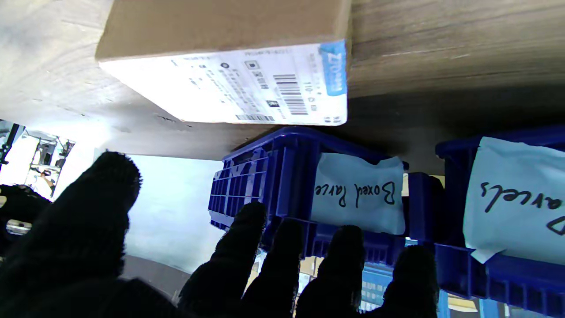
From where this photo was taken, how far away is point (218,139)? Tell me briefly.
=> 408mm.
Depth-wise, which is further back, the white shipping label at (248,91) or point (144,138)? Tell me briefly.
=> Point (144,138) is the more distant one.
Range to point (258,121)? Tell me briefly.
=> The depth is 167mm.
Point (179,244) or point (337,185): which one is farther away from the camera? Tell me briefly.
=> Looks like point (179,244).
